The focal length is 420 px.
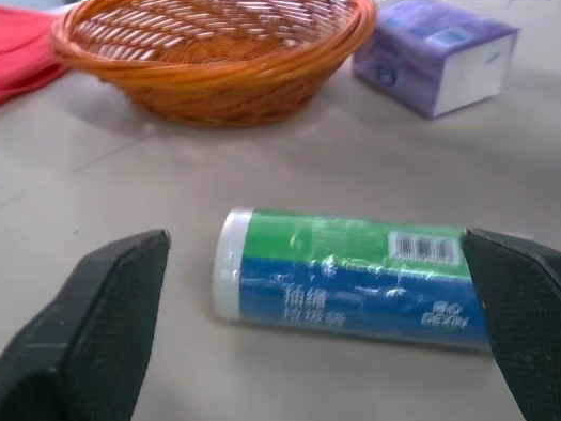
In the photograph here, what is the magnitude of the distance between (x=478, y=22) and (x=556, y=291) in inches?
12.50

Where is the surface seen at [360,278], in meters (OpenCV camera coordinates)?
(0.032, 0.028, 0.170)

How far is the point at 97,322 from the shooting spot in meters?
0.063

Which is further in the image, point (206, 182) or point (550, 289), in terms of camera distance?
point (206, 182)

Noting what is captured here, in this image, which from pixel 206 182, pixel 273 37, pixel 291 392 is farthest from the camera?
pixel 273 37

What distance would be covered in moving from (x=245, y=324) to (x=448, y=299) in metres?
0.085

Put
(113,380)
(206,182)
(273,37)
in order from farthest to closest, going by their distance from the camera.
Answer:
1. (273,37)
2. (206,182)
3. (113,380)

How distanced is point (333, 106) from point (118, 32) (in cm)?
20.4

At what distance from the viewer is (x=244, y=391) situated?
0.533ft

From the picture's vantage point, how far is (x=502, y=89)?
35.5 centimetres

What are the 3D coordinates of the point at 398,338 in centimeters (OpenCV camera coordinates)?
(4.8, 5.3, 17.2)

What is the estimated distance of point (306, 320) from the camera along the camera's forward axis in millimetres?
173

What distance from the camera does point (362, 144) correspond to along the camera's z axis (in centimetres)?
30.1

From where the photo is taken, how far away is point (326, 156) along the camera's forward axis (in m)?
0.289

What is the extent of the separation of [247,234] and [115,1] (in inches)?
11.96

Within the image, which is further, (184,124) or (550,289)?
(184,124)

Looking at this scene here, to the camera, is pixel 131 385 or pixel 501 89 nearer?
pixel 131 385

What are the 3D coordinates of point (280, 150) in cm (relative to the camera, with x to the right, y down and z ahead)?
(0.0, -4.2, 29.5)

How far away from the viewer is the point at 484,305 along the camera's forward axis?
3.61 inches

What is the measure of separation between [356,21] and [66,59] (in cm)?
21.4

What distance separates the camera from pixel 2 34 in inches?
15.83

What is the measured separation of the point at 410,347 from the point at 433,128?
19.4cm

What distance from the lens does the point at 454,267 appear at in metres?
0.169
